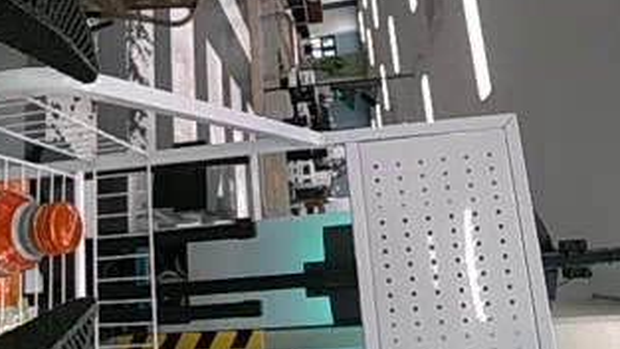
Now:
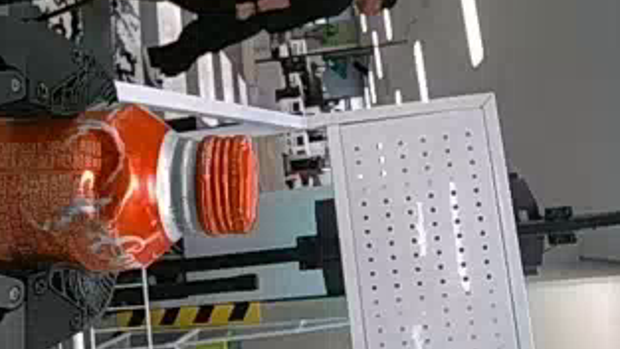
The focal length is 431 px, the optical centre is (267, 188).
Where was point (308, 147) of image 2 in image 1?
[313, 176]
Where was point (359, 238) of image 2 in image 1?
[376, 258]
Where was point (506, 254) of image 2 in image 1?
[529, 279]
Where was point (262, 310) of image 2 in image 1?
[265, 338]
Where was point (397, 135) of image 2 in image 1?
[417, 154]
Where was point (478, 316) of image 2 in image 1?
[501, 343]
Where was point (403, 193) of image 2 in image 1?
[422, 213]
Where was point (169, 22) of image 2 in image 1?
[182, 49]
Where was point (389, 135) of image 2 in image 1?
[409, 154]
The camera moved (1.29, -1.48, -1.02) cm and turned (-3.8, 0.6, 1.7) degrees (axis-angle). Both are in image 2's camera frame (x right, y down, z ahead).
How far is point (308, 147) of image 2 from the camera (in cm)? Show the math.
Match in image 1: (313, 176)
Lens distortion: small
Without the rotation = (313, 176) rotated by (3.8, -0.6, -1.7) degrees = (308, 146)
Parallax in y = 146 - 147 = -1 px, too small to triangulate
Depth ≈ 885.7 cm
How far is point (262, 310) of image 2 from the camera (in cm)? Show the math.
Match in image 1: (265, 338)
Lens distortion: small
Without the rotation = (265, 338) rotated by (3.8, -0.6, -1.7) degrees = (265, 307)
Parallax in x = 265 - 262 = 3 px, too small to triangulate
Depth ≈ 221.2 cm
